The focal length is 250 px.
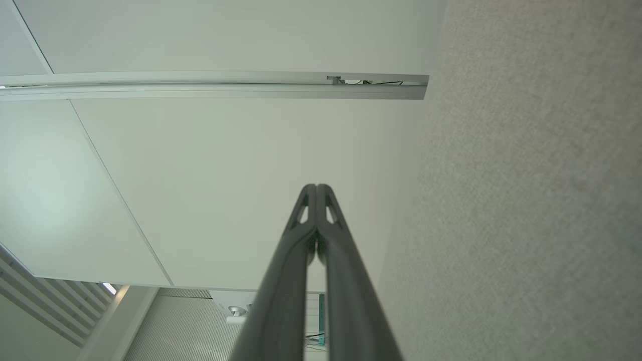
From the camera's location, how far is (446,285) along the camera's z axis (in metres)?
0.26

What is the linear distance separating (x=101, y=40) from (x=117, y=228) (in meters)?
0.74

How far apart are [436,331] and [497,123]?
0.23 m

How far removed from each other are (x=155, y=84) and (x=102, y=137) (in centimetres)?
28.4

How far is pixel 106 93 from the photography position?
2.147ft

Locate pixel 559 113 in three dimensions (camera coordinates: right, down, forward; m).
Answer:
(0.138, -0.037, 0.136)

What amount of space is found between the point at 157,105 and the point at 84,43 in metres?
0.21

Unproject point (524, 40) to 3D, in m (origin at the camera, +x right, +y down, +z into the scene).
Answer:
(0.140, -0.094, 0.161)

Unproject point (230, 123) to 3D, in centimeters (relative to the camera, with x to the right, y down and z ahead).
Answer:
(-25.5, -15.8, 70.8)

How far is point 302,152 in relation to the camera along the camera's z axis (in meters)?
0.76

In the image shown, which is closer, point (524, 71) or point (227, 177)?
point (524, 71)

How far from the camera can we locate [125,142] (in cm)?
75.5

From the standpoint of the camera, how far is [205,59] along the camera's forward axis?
0.61 meters

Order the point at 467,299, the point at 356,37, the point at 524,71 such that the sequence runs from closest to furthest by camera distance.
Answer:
the point at 524,71
the point at 467,299
the point at 356,37

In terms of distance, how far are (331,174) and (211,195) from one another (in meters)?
0.43

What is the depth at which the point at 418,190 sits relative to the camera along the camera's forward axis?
13.84 inches

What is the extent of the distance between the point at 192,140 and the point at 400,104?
0.62 meters

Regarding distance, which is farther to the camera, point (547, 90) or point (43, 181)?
point (43, 181)

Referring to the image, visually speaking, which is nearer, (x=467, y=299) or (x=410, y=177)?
(x=467, y=299)

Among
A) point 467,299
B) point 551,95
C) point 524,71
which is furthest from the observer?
point 467,299

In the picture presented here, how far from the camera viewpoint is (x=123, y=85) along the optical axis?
65.2 cm

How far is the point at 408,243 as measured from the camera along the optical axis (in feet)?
1.25

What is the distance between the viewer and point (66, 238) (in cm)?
103.2
